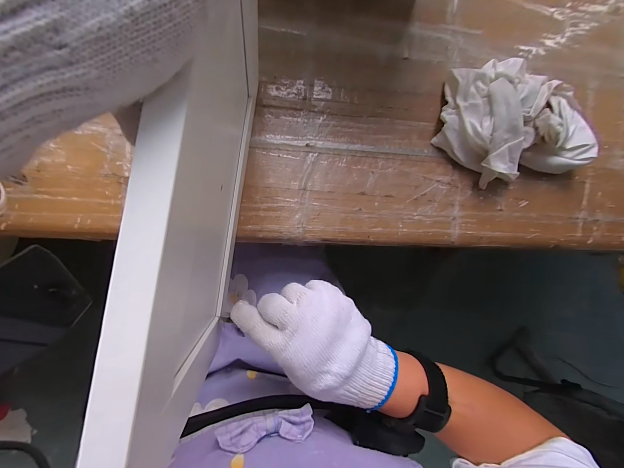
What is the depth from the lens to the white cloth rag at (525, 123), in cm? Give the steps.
Edge pixels: (431, 142), (598, 142)
Actual span parallel to the image plane ≈ 19.7 cm
Span in pixels = 598 - 431 = 167 px
Focal length ≈ 270 px
Depth = focal length * actual span / span in pixels = 270 * 19.7 / 167 = 31.9 cm
